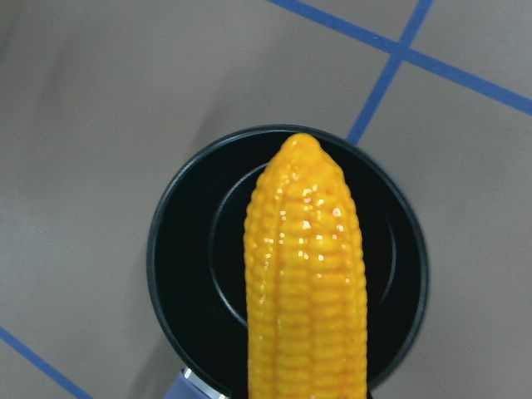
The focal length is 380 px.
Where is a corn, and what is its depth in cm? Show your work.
Pixel: (305, 280)
Opposite edges: (246, 268), (363, 265)
Size in pixels = √((363 − 246)² + (268 − 265)²) = 117 px
Actual size ≈ 4.0 cm
Depth = focal length × actual size / size in pixels = 380 × 4.0 / 117 = 13.0 cm
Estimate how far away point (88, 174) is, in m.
0.36
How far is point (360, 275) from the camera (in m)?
0.13
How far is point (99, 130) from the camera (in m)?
0.36
